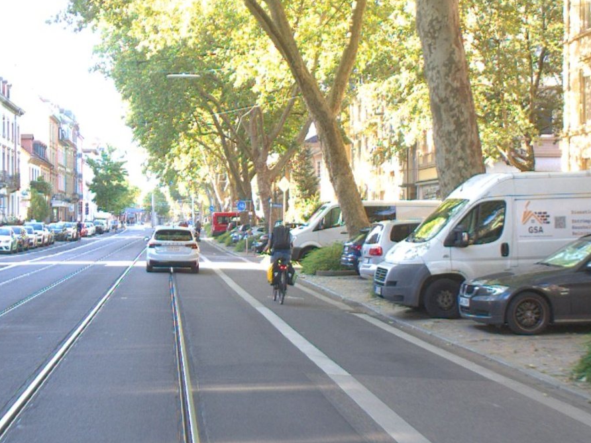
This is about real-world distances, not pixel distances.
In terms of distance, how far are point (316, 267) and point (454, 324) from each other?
16.0 m

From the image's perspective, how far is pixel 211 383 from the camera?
10.4 metres

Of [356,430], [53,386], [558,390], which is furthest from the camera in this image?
[558,390]

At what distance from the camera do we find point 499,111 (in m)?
52.0

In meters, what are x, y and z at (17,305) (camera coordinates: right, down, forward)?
(-5.31, 1.53, 20.09)

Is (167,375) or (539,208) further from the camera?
(539,208)

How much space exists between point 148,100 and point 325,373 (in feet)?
175

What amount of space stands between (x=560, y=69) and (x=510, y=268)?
125ft

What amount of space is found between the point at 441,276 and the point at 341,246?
15.0 m

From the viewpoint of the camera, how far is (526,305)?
53.0 feet

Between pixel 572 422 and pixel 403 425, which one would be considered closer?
pixel 403 425

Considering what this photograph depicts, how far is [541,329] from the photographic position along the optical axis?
52.9ft

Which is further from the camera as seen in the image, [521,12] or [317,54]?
[521,12]

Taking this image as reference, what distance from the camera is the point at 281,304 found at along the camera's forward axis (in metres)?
21.6

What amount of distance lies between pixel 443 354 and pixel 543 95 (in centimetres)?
3946

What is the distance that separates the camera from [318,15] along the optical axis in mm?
39140

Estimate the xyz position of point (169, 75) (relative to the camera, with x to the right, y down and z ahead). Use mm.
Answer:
(-6934, -7677, 58558)

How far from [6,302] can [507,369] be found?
1176cm

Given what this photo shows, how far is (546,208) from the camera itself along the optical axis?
61.8 ft

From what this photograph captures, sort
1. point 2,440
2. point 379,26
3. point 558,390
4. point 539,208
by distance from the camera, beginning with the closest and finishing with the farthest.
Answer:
point 2,440 → point 558,390 → point 539,208 → point 379,26

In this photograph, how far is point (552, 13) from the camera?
49472 mm

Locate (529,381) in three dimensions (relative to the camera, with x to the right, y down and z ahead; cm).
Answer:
(245, 161, 1155)

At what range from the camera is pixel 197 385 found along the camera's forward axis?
405 inches
